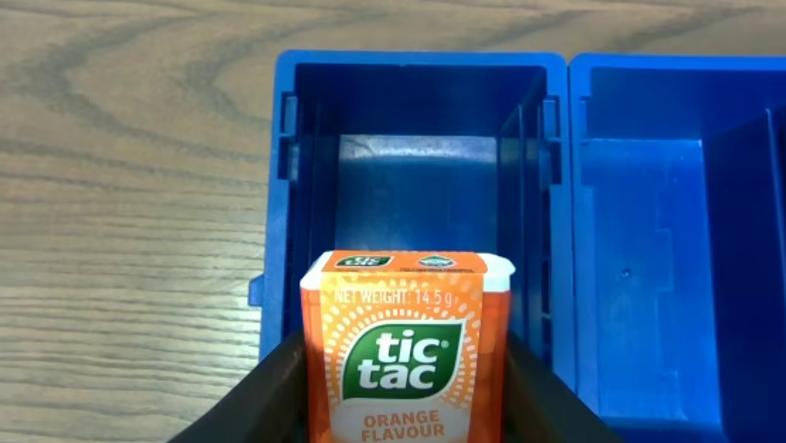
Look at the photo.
Q: Does the hand's line of travel pass the blue tray at pixel (420, 64) at a distance of 2 cm or less?
A. Yes
B. No
A: B.
Q: Tell me the up/down offset of the orange mint box at pixel (406, 344) relative to the end effector's line of sight in the wrist image.
A: up by 2.0 cm
Q: Along the approach axis only, how far from the fingertips to the blue tray at pixel (420, 64)?
A. 8.7 cm
B. 4.8 cm
A: A.
